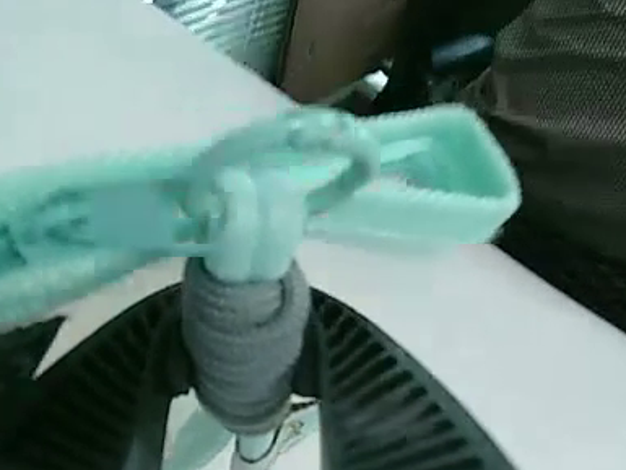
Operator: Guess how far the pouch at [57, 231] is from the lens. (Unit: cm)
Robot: The pouch at [57, 231] sits about 10.4 cm away.
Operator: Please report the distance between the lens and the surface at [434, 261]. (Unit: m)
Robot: About 0.478 m.
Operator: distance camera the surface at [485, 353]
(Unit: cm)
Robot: I'd estimate 43.4 cm.
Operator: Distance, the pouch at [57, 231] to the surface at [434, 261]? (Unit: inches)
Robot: My estimate is 15.4 in.
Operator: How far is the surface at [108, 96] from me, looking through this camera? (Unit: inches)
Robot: Approximately 19.2 in.
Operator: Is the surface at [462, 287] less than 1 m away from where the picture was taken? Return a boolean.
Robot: True
